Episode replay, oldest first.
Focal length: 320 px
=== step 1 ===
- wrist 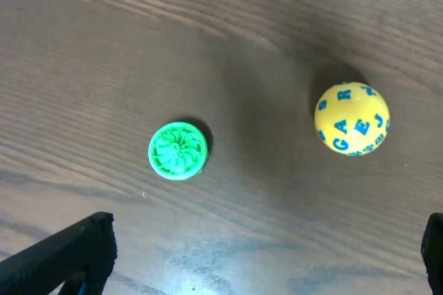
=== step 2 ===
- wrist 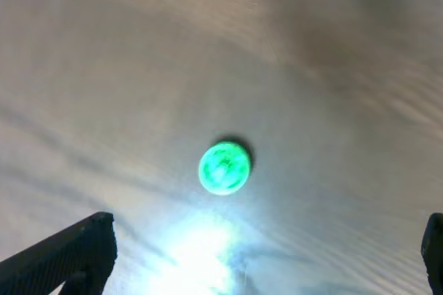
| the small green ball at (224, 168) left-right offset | left: 4.1 centimetres |
